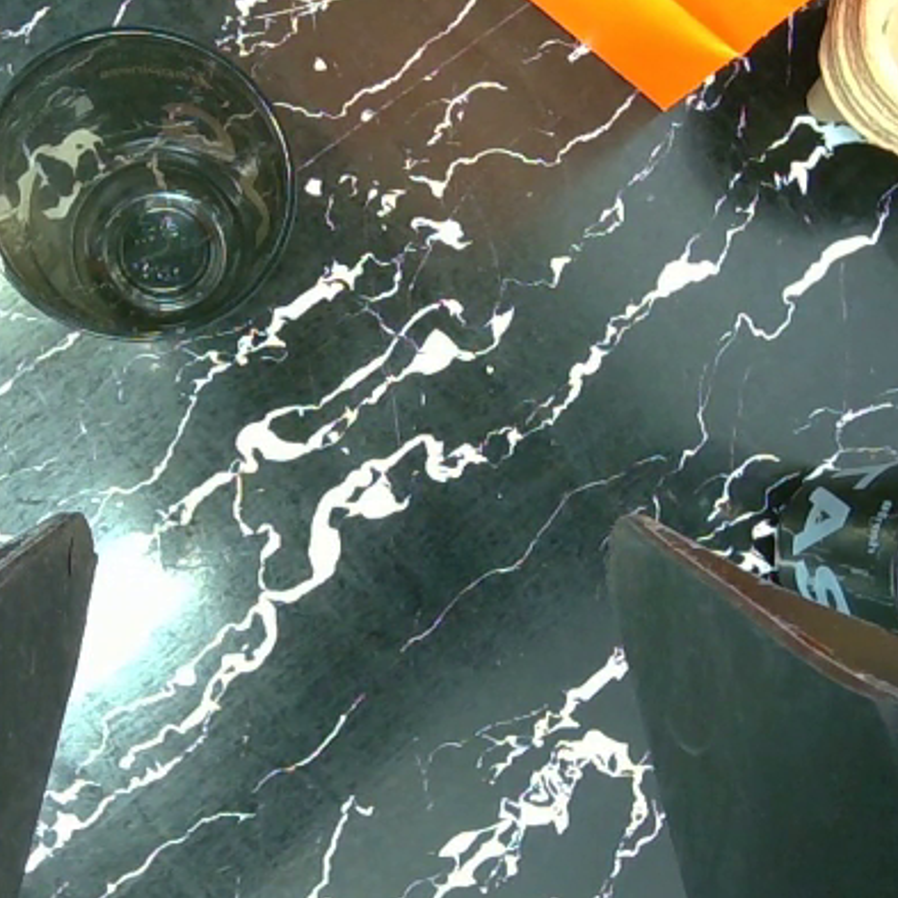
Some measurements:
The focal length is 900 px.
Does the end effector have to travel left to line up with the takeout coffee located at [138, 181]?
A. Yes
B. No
A
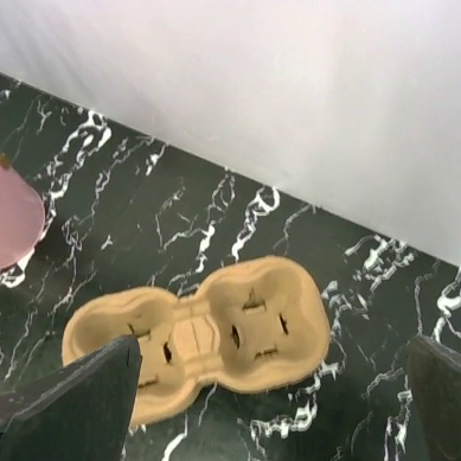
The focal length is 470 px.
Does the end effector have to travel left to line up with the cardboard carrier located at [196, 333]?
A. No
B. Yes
B
